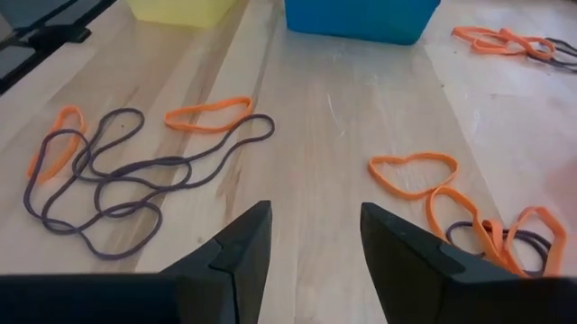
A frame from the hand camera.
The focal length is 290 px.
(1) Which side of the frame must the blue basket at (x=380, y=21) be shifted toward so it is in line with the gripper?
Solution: Left
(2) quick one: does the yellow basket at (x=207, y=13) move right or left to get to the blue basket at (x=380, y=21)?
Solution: Right
